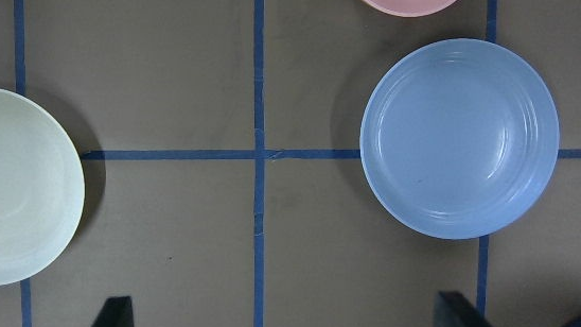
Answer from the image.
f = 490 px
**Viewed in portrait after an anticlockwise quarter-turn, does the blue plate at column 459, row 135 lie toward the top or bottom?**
Top.

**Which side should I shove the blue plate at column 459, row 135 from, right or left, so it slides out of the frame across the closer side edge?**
Left.

